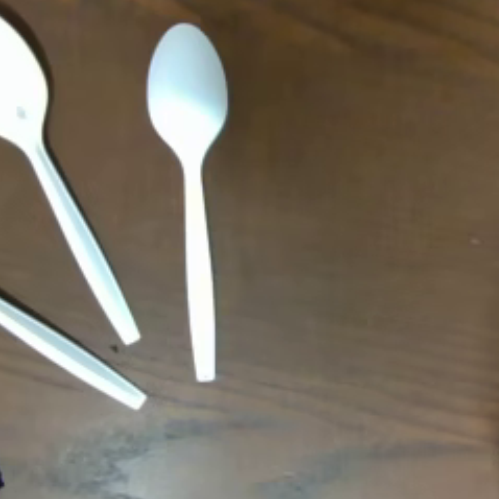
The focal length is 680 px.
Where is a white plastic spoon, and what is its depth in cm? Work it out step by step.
Position in the image: (186, 76)
Edge pixels: (187, 26), (187, 312)
Apparent size = 312 - 26 = 286 px
True size ≈ 13.6 cm
Distance from the camera = focal length · true size / apparent size = 680 · 13.6 / 286 = 32.3 cm
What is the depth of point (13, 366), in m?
0.310
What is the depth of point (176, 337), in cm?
31.8
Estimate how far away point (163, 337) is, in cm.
31.7
